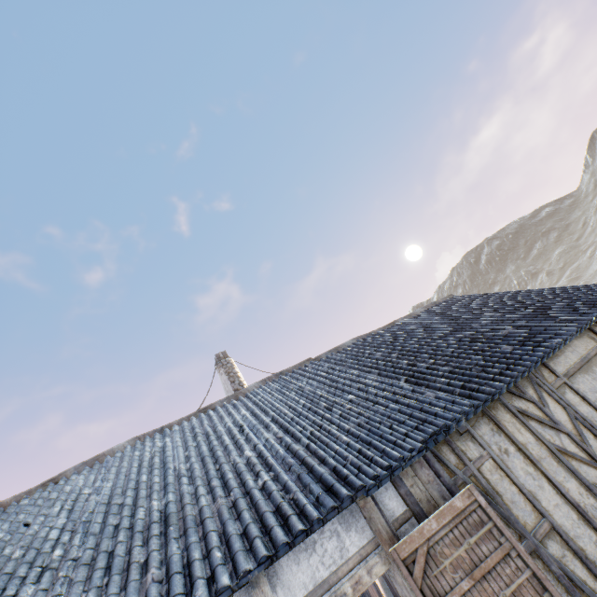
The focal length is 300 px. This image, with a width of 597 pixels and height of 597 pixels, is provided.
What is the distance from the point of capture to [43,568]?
11.3ft

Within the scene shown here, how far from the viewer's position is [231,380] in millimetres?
10797

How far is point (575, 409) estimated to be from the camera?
15.6 ft

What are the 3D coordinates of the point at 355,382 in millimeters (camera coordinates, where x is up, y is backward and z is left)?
(-1638, -5793, -1113)

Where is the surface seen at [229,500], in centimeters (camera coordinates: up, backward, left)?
(-243, -360, 83)

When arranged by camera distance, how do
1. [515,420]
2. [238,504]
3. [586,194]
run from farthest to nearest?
[586,194] > [515,420] > [238,504]

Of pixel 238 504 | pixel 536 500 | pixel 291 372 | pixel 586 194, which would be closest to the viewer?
pixel 238 504

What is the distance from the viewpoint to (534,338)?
5.32 m

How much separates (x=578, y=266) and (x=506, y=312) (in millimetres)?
71796

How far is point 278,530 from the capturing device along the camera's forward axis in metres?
2.87

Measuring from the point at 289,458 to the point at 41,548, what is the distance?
3.35 metres

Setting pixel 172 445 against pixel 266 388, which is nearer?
pixel 172 445

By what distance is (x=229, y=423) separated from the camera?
224 inches

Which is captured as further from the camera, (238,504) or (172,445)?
(172,445)

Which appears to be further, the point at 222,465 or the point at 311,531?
the point at 222,465

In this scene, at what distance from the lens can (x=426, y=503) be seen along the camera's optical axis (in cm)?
365

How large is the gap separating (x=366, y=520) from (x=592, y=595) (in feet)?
8.20

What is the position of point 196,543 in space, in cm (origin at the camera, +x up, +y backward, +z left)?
(-251, -305, 105)

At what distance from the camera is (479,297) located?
9.19m

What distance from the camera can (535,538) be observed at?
352 cm

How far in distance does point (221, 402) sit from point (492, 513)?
17.7ft

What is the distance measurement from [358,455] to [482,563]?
1528mm

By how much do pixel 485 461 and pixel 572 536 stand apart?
111cm
